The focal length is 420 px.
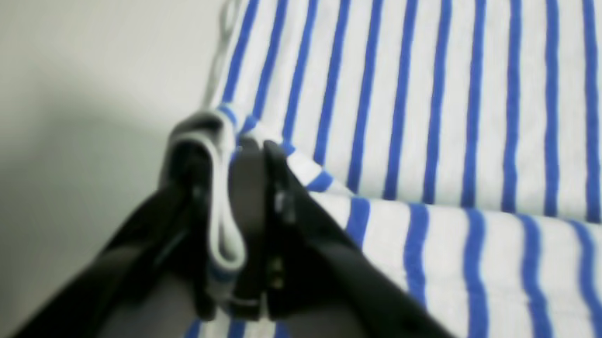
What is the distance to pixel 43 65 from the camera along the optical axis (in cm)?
20.7

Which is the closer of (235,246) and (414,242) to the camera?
(235,246)

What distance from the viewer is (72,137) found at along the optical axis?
19.7cm

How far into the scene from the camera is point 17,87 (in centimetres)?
20.3

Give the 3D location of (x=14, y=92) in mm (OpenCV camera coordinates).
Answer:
(-151, -41, 202)

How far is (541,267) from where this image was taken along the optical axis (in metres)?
0.188

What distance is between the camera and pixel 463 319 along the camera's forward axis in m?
0.183

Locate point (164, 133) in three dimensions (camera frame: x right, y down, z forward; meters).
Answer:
(-0.067, -0.017, 0.199)

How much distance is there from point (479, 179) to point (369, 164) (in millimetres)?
48

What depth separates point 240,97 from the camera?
0.206 meters

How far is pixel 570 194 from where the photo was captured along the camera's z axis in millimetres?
202

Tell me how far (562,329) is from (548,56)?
0.413 feet

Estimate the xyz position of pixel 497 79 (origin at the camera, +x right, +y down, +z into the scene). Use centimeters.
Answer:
(9.2, -4.3, 21.8)

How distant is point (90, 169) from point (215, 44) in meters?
0.090

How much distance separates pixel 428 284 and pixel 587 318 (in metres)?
0.062

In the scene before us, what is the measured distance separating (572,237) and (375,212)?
8.0 centimetres

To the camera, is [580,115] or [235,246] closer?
[235,246]

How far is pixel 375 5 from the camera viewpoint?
227 millimetres

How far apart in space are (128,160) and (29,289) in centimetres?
7.4

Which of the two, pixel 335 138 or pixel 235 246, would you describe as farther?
pixel 335 138

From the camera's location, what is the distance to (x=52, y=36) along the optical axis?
8.38 inches
